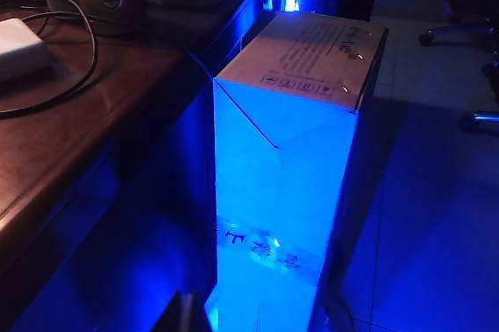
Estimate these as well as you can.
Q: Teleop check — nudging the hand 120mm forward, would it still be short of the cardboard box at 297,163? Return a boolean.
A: true
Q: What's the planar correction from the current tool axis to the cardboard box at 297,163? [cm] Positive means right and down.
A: [6.5, 10.2]
